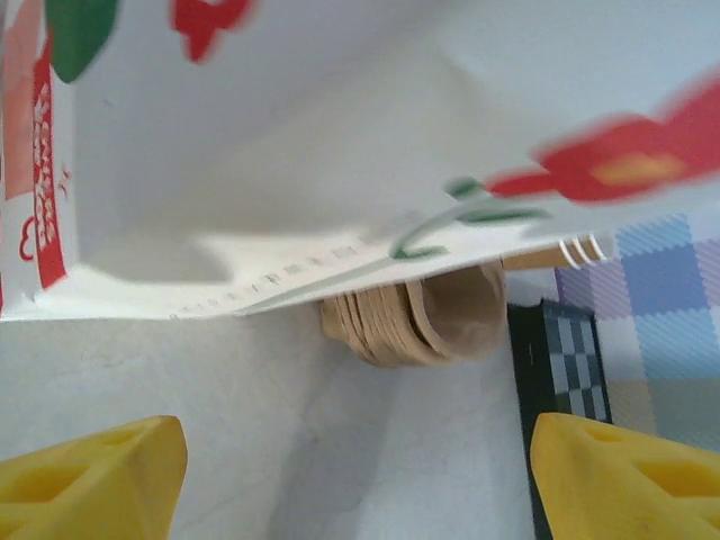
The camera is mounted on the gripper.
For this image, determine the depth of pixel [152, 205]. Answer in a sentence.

It's roughly 7.2 centimetres from the lens.

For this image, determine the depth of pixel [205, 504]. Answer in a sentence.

It's roughly 21.0 centimetres from the lens.

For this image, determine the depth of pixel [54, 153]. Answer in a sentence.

It's roughly 10.7 centimetres from the lens.

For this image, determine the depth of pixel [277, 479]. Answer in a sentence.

It's roughly 24.1 centimetres from the lens.

